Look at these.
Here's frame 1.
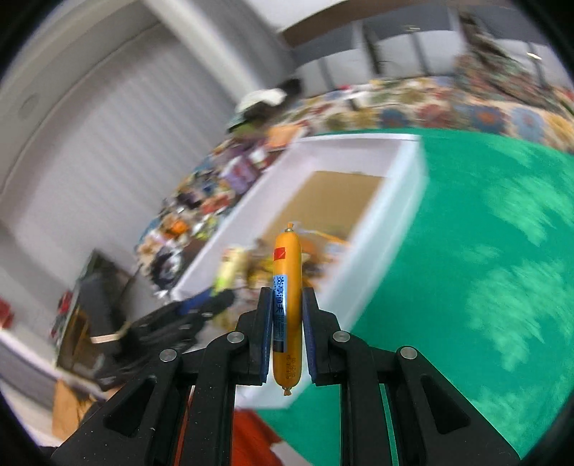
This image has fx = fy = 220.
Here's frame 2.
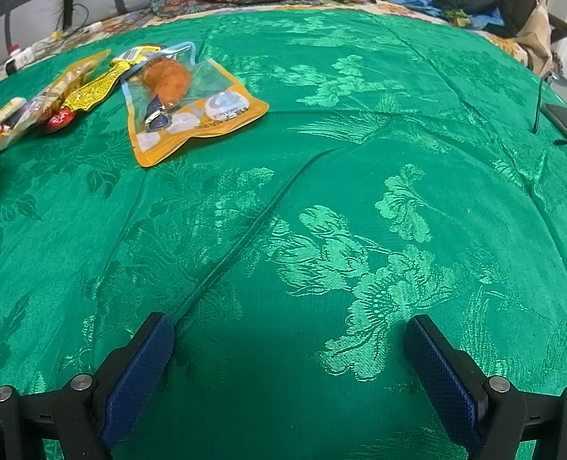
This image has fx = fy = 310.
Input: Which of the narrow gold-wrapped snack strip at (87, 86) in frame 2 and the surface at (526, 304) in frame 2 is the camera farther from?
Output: The narrow gold-wrapped snack strip at (87, 86) in frame 2.
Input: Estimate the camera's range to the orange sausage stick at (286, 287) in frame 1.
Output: Roughly 11.3 cm.
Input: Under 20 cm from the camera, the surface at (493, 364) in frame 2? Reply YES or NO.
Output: YES.
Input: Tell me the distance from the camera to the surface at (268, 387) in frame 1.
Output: Roughly 21.8 cm.
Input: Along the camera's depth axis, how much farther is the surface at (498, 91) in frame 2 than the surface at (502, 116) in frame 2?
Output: Roughly 3.4 cm.
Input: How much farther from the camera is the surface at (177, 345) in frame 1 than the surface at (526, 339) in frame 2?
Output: 6.0 cm.
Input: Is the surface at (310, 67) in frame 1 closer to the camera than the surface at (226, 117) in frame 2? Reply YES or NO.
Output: NO.
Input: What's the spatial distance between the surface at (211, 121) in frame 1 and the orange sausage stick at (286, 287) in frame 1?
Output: Roughly 318.1 cm.
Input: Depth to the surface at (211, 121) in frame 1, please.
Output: Roughly 265.1 cm.
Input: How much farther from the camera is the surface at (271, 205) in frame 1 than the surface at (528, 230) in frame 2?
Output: 38.6 cm.
